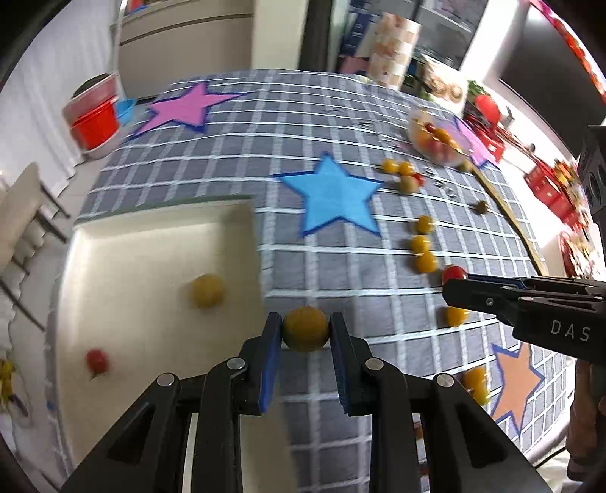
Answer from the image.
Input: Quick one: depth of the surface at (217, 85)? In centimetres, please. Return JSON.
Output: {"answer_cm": 36.5}
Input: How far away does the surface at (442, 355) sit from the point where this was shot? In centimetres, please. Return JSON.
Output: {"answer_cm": 18.2}
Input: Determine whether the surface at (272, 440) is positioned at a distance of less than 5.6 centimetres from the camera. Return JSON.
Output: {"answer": false}
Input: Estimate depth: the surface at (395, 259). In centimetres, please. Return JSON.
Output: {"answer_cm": 22.4}
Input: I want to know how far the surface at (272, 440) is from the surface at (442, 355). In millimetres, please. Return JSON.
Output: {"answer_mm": 170}
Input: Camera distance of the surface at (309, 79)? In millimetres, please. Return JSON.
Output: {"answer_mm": 390}
